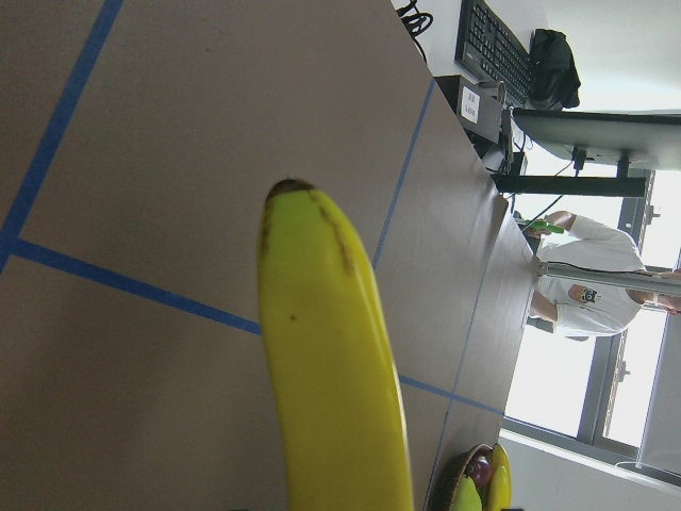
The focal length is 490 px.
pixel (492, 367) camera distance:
109 centimeters
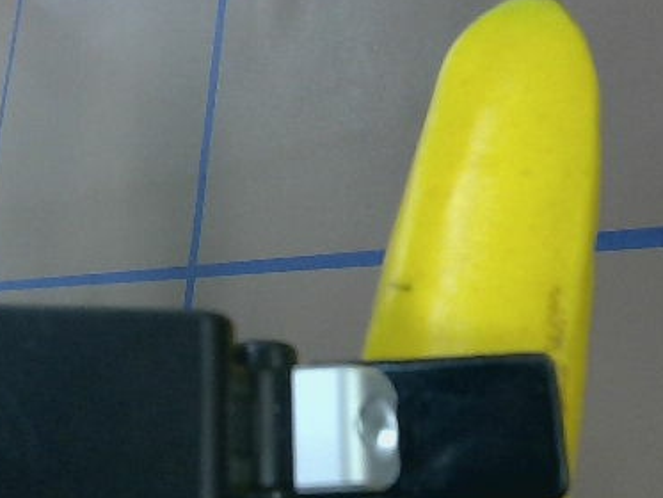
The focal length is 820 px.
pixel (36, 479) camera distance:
8 centimeters
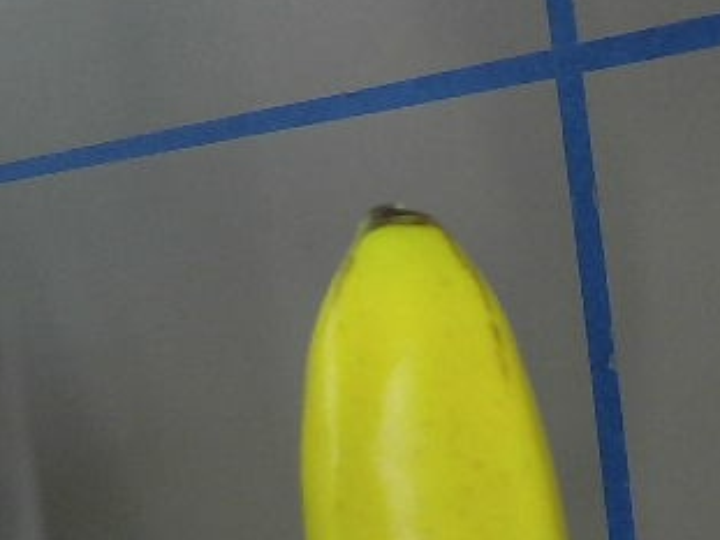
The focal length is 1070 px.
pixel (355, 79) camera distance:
42 centimeters
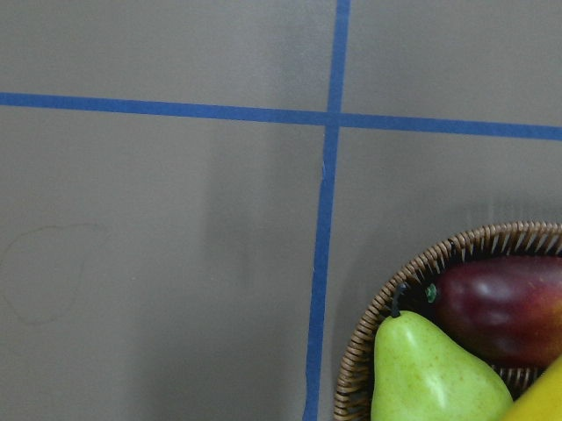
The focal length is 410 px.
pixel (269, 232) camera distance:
29 centimeters
